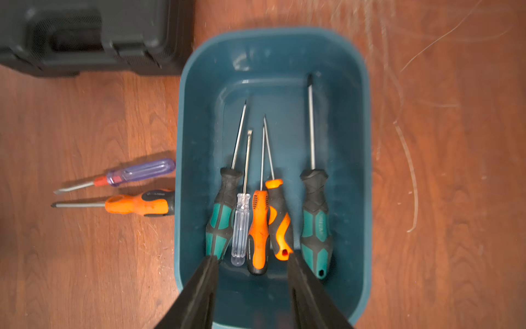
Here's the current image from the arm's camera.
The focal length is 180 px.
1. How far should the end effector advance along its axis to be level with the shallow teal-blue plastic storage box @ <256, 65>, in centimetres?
About 16 centimetres
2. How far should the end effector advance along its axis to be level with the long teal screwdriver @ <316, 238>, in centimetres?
About 7 centimetres
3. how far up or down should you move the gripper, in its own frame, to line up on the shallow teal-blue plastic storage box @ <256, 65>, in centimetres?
9 centimetres up
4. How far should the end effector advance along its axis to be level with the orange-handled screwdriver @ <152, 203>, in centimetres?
About 10 centimetres
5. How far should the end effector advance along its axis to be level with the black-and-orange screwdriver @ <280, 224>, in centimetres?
About 9 centimetres
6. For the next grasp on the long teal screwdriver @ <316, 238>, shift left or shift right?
Right
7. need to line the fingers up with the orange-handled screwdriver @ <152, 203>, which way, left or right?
Left
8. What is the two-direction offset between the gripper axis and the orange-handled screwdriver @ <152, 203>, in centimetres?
12 centimetres left / 4 centimetres down
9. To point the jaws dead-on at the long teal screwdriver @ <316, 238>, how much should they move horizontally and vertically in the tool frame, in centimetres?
6 centimetres right / 6 centimetres down
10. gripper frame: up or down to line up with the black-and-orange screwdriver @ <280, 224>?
Down
